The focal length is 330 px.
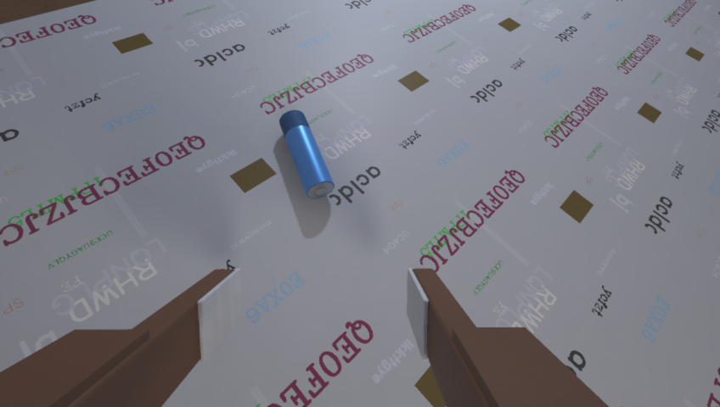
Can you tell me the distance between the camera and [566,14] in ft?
1.43

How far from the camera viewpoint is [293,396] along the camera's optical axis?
0.571 feet

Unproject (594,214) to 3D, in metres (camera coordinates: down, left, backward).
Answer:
(0.009, -0.192, -0.267)

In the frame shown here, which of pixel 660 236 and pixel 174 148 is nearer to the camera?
pixel 174 148

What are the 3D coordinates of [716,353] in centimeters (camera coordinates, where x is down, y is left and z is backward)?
(10.1, -24.1, -22.0)

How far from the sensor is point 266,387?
0.572 feet

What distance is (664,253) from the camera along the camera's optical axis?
25.7 cm

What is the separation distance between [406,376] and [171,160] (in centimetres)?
21.5

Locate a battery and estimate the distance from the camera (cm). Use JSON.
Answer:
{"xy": [306, 154], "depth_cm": 23.1}

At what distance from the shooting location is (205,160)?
0.24 m

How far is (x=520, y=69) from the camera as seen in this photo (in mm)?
357

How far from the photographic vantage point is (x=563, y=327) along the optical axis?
0.704 ft

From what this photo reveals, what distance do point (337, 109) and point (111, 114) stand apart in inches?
6.90

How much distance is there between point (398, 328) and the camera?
0.655 ft

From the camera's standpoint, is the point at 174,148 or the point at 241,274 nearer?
the point at 241,274

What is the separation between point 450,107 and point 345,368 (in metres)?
0.24

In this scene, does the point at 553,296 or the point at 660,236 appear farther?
the point at 660,236

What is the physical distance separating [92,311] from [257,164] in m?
0.13
